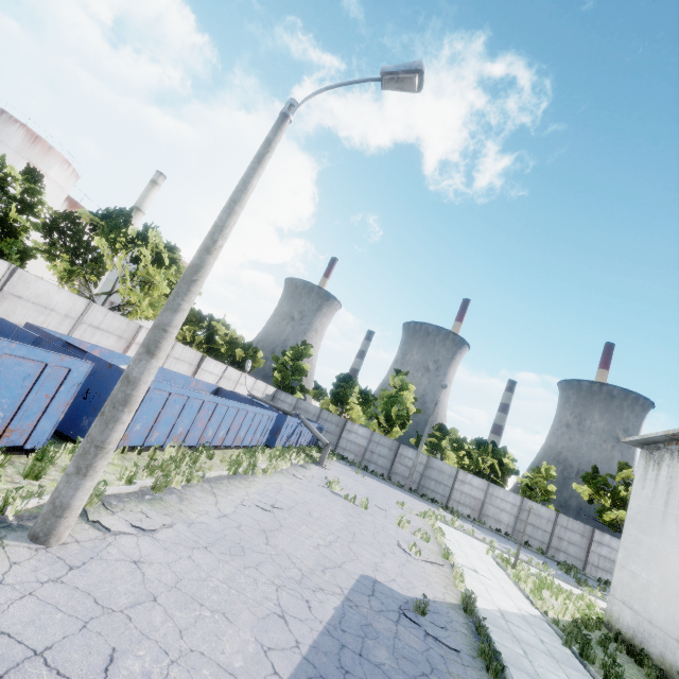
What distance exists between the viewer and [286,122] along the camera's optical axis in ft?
22.9

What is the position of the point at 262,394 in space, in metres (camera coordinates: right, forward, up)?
(-7.79, 34.38, -5.53)

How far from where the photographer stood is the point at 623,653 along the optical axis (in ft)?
39.6

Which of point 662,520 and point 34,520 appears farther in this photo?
point 662,520

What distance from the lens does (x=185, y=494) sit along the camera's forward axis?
29.7ft

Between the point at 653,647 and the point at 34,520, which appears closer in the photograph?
the point at 34,520

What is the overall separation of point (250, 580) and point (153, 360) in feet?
15.0

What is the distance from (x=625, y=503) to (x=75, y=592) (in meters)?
43.3

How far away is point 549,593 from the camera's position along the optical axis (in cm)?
1603

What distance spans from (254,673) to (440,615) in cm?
593

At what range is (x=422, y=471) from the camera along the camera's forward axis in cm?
3244

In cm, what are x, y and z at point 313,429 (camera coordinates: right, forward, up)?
(-188, 2455, -648)

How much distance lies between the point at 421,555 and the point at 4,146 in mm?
48964

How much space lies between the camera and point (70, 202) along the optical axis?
72.2 metres

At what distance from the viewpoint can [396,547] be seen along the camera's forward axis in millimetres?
12602

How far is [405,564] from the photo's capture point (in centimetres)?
1122

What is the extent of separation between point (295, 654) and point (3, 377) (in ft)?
23.3

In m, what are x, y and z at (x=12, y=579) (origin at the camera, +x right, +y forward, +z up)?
(-4.11, 4.26, -3.02)

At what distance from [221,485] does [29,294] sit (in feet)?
32.7

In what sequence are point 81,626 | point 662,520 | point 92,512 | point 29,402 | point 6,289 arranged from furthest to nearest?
point 662,520 > point 6,289 > point 29,402 > point 92,512 > point 81,626

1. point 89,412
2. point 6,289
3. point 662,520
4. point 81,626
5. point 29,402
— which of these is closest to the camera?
point 81,626

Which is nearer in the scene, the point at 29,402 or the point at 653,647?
the point at 29,402

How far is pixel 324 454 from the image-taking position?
23938mm
